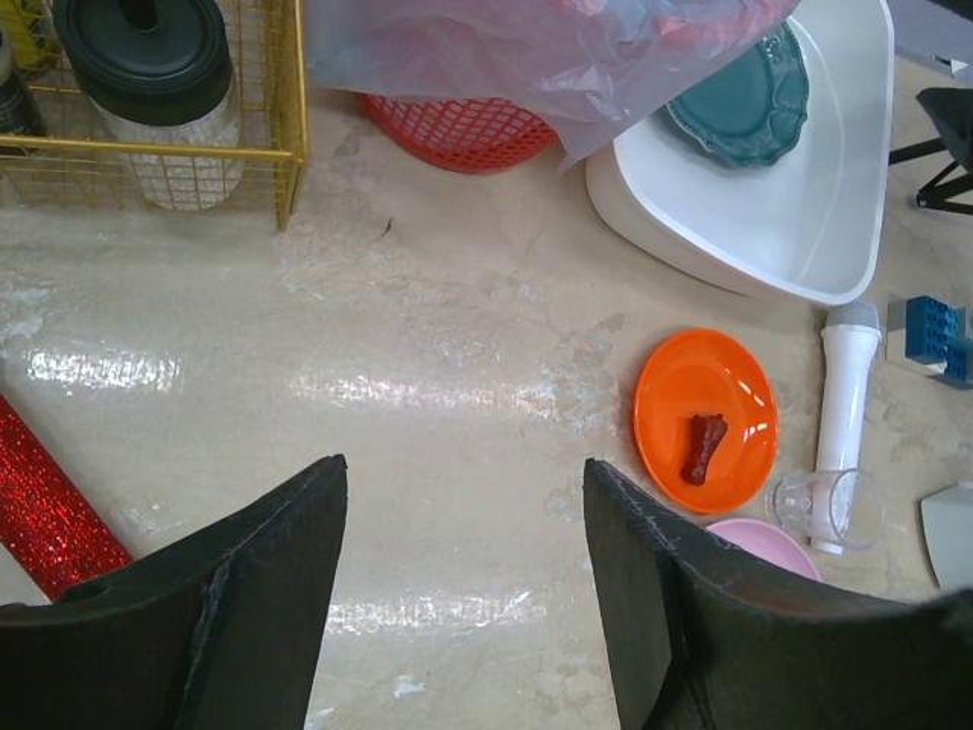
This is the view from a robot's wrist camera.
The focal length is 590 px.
- Is the pink plate @ [765, 540] less than 0.7 metres from where the fingers end?
A: No
B: Yes
- B
- Could you work out how far sideways the hand must move to line up with the orange plate @ [701, 373]?
A: 0.185 metres to the left
B: 0.185 metres to the right
- B
- How far across, left or right, is the red glittery cylinder from the jaws?
A: 0.213 metres to the right
B: 0.213 metres to the left
- B
